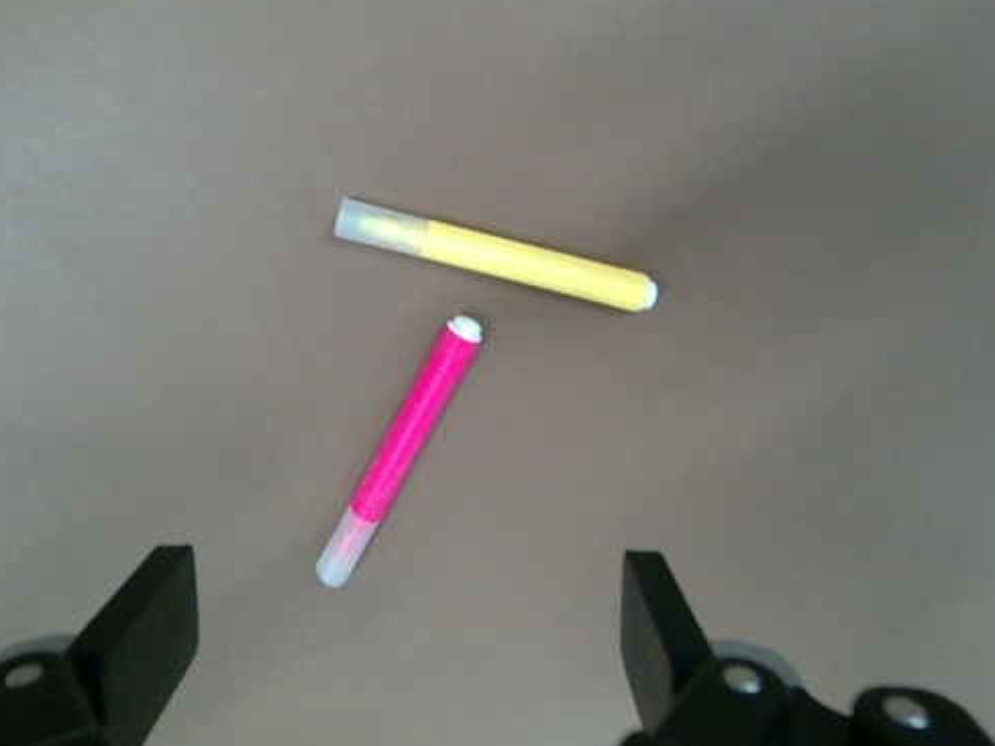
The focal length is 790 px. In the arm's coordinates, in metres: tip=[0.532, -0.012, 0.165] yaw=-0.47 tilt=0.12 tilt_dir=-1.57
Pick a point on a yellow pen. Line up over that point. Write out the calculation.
Yellow pen: pixel (484, 253)
Spot straight below the gripper: (415, 340)
Offset right in the image ~ 0.029 m
Offset up in the image ~ 0.038 m
Image right, in the arm's axes = (cos(yaw), sin(yaw)) = (cos(-0.47), sin(-0.47)) = (0.892, -0.453)
Image up, in the arm's axes = (-sin(yaw), cos(yaw)) = (0.453, 0.892)
Move = offset right * image right + offset up * image up = 0.029 * (0.892, -0.453) + 0.038 * (0.453, 0.892) = (0.043, 0.021) m
Target = tip + move = (0.532, -0.012) + (0.043, 0.021) = (0.575, 0.009) m
Distance to move = sqrt(0.043**2 + 0.021**2) = 0.048 m
Lined up already (within 0.02 m)? 0.048 >= 0.02, so no
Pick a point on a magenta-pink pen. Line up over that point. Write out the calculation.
Magenta-pink pen: pixel (455, 347)
Spot straight below the gripper: (415, 340)
Offset right in the image ~ 0.017 m
Offset up in the image ~ -0.002 m
Image right, in the arm's axes = (cos(yaw), sin(yaw)) = (cos(-0.47), sin(-0.47)) = (0.892, -0.453)
Image up, in the arm's axes = (-sin(yaw), cos(yaw)) = (0.453, 0.892)
Move = offset right * image right + offset up * image up = 0.017 * (0.892, -0.453) + (-0.002) * (0.453, 0.892) = (0.014, -0.009) m
Target = tip + move = (0.532, -0.012) + (0.014, -0.009) = (0.546, -0.021) m
Distance to move = sqrt(0.014**2 + (-0.009)**2) = 0.017 m
Lined up already (within 0.02 m)? 0.017 < 0.02, so yes
